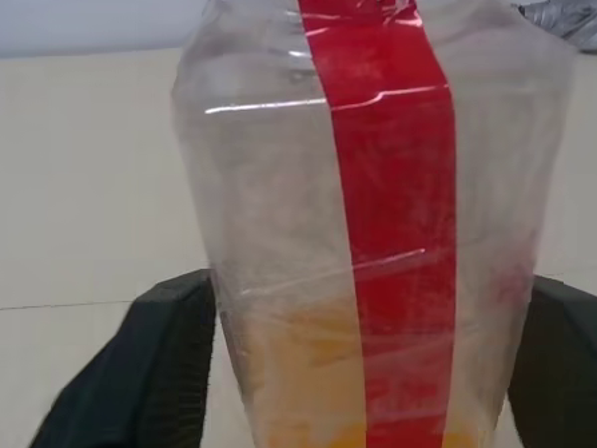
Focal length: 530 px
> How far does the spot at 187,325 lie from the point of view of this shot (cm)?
About 7.6 centimetres.
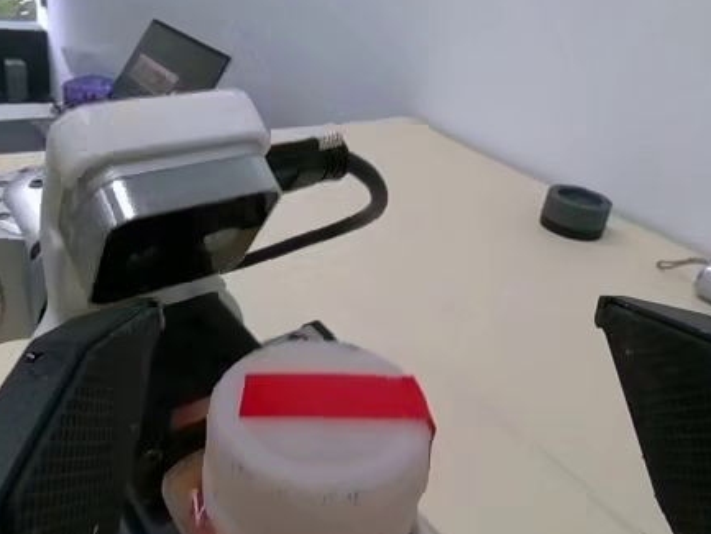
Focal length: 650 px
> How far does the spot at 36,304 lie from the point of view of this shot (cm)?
About 20.8 centimetres.
